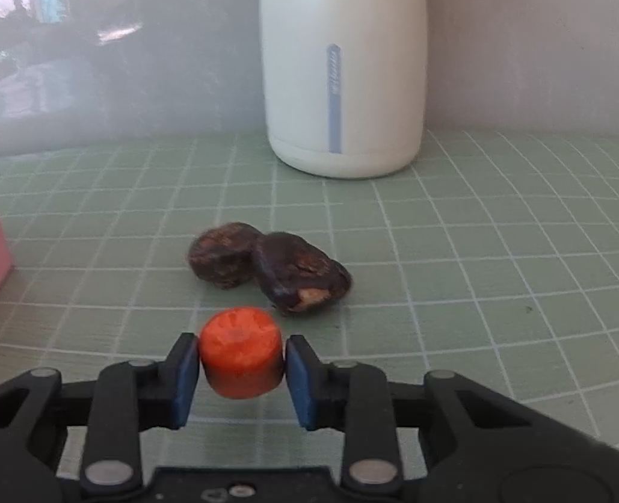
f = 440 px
Question: does the point at 200,18 sit further than 23 cm away from the lens
Yes or no?
Answer: Yes.

Question: How far away from the viewer does the point at 136,240 sit (cm)? Round it. Digits only.
Answer: 27

Question: How far away does the point at 293,435 sit from the point where this was shot (cm)? Round it. Digits only.
Answer: 16

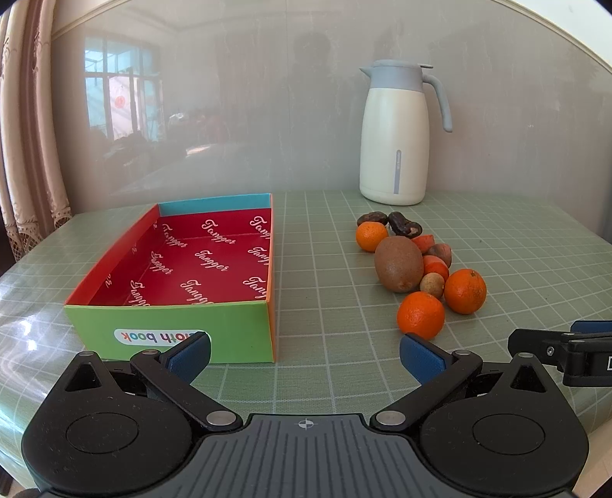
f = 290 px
Question: does the point at 171,315 sit further than 33 cm away from the lens
Yes or no?
Answer: No.

Question: How far away from the viewer does the point at 406,137 sit (cm)? Round it. Digits only.
Answer: 44

Question: How far away does the point at 404,183 sit from the point where this was shot (cm)? Round it. Digits only.
Answer: 47

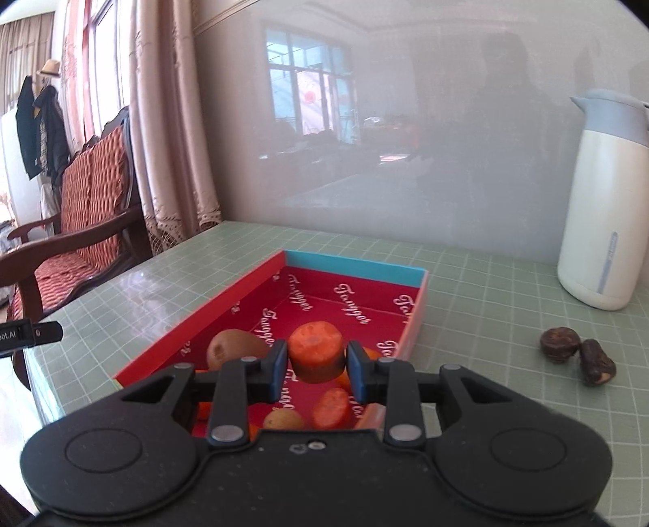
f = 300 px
Question: does the point at 338,314 sit further than 20 cm away from the lens
Yes or no?
Answer: Yes.

Question: How far away from the viewer does the point at 397,95 sit (cm)? Round it. Digits only.
Answer: 41

Question: How far away does the point at 68,171 sit from the point where this was shot (cm)? Round it. Digits only.
Answer: 129

